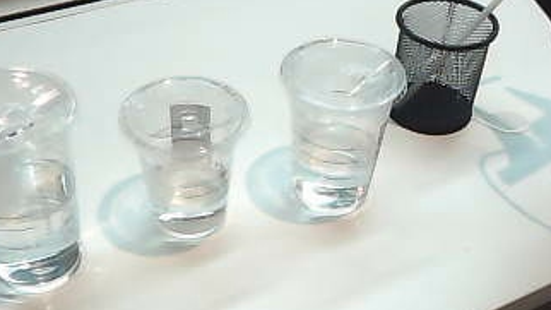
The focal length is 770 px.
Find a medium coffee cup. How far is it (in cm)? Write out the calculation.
Position in the image: (337, 125)
Edges: (338, 38), (360, 206)
Span in pixels = sqrt((360 - 338)^2 + (206 - 38)^2) = 169 px
Real span ≈ 14.0 cm
Depth = focal length * real span / span in pixels = 770 * 14.0 / 169 = 63.8 cm
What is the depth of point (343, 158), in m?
0.609
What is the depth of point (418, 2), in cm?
72.8
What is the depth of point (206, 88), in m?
0.593
